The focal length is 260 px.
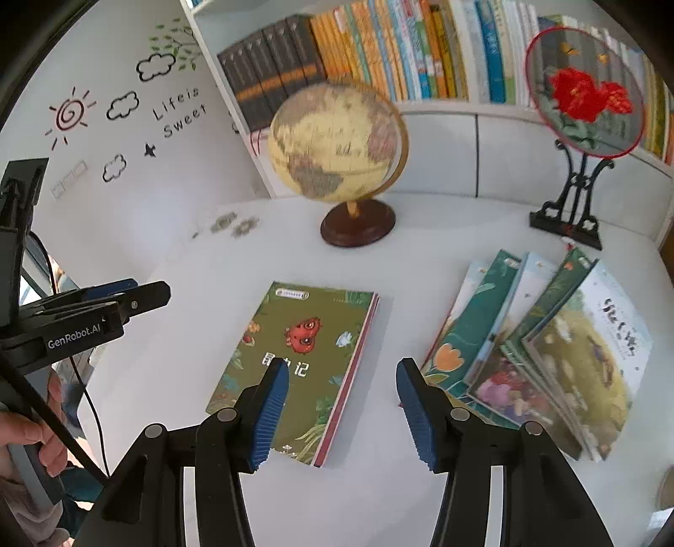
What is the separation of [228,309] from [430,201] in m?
0.418

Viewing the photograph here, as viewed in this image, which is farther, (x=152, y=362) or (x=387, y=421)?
(x=152, y=362)

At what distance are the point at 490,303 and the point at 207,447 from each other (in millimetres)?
309

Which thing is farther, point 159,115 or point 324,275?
point 159,115

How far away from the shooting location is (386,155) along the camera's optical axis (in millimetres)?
300

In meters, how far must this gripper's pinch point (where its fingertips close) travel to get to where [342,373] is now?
0.154

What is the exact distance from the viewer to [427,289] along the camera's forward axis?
0.334 metres

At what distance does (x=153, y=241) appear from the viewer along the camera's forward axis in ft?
4.113

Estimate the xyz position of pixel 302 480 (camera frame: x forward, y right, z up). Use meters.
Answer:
(0.221, -0.040, -0.192)

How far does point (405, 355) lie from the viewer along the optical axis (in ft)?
0.937

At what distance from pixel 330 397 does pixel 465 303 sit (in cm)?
19.1

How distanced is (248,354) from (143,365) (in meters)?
0.275

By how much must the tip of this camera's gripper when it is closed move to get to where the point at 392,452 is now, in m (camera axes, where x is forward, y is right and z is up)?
(0.093, 0.051, -0.118)

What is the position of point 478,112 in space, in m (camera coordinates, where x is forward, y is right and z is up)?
(0.299, 0.225, 0.304)

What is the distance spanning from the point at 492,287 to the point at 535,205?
265 mm

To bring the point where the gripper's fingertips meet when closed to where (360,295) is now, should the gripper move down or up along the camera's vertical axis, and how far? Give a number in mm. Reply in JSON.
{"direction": "up", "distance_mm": 39}

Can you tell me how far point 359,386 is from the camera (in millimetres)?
278

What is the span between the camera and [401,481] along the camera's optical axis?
0.200 m

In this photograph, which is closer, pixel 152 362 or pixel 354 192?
pixel 354 192

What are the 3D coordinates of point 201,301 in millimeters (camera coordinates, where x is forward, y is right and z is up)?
(445, -264, -8)

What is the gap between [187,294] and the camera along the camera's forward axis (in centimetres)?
47.4

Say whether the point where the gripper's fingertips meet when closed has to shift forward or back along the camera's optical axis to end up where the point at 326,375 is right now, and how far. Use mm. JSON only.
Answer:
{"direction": "forward", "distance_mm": 150}

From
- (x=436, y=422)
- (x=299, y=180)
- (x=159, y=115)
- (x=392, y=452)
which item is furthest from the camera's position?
(x=159, y=115)

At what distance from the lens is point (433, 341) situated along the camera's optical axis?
0.286m

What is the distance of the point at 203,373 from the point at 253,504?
20.5cm

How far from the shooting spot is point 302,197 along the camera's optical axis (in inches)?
23.15

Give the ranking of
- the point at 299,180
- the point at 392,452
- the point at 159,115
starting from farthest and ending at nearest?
the point at 159,115 → the point at 299,180 → the point at 392,452
